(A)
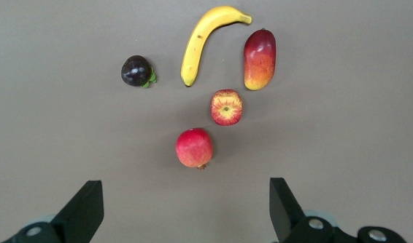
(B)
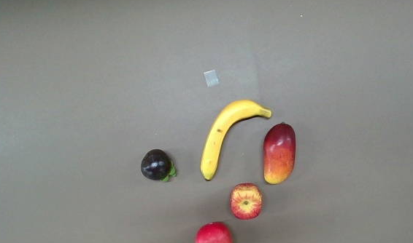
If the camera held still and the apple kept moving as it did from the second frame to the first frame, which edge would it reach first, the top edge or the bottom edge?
the top edge
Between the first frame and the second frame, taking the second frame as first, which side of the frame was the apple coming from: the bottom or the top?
the bottom
